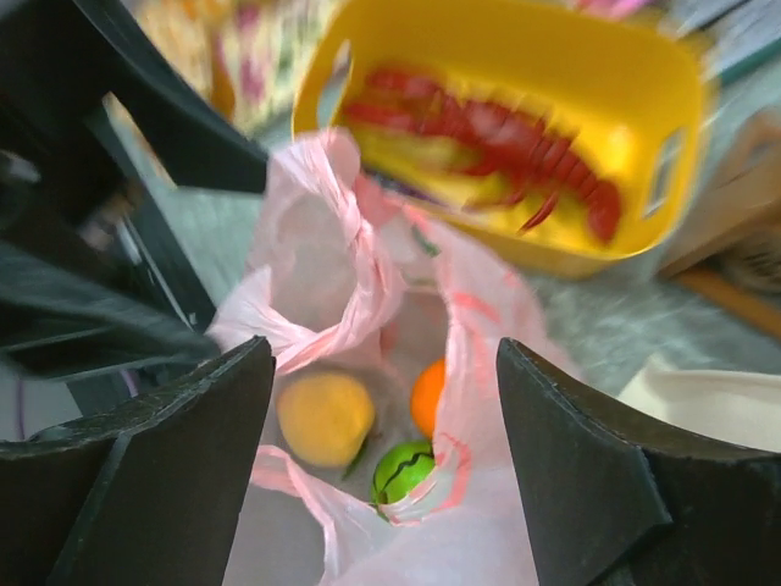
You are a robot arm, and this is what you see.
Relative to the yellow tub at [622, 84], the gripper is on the left.
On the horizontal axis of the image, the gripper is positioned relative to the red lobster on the left.
